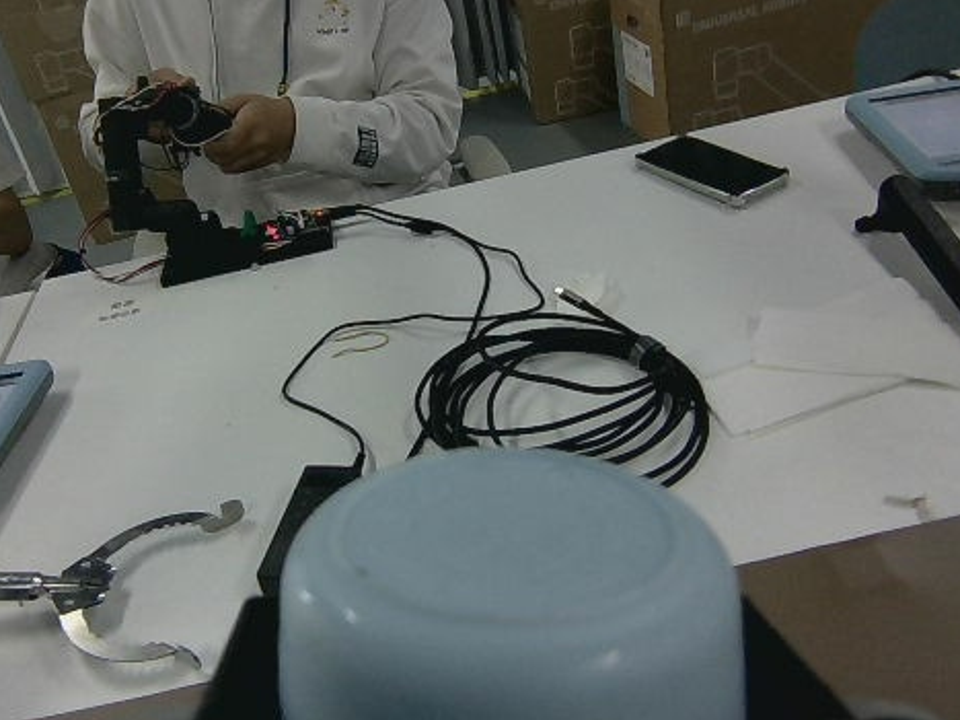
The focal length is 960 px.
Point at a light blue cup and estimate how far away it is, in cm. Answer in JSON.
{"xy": [506, 614], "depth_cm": 10.7}
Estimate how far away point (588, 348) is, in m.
0.816
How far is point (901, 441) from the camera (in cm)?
66.7
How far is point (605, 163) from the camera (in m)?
1.117
